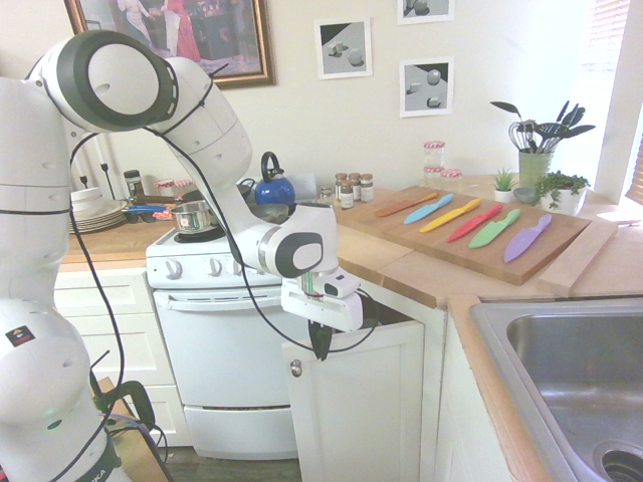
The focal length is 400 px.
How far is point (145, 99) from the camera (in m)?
0.415
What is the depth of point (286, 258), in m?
0.690
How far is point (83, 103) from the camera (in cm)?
39.4
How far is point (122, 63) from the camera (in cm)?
39.3
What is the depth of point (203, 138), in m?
0.532
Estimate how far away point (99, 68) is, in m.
0.385
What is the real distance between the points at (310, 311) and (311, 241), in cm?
20.1
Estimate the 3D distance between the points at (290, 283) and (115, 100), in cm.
53.9
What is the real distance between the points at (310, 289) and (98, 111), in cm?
50.1
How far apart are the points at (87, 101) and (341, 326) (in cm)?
58.1
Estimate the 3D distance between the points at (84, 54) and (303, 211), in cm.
43.6
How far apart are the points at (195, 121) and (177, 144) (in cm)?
4.5
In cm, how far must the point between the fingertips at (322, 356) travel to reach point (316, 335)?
5.8
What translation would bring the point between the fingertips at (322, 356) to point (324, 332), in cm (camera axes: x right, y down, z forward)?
0.4, -6.3, -3.8
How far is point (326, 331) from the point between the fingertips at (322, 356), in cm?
7.7
